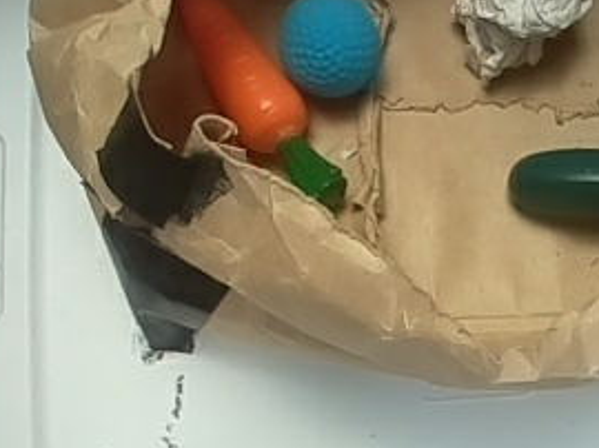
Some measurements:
Say which is nearer to the lens: the spot at (220, 123) or the spot at (364, 14).
Answer: Going with the spot at (220, 123).
Check whether the camera can see a paper bag.
Answer: Yes
